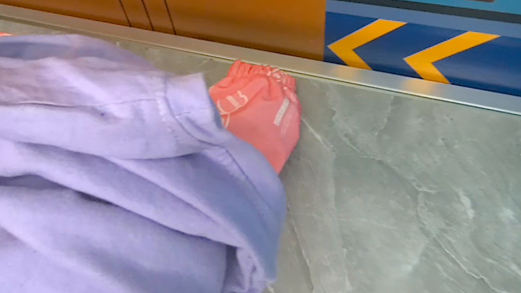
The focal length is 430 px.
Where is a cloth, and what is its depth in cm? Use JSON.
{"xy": [255, 98], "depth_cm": 42.1}
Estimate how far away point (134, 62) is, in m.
0.217
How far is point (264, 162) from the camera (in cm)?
22.2
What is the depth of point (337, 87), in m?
0.464
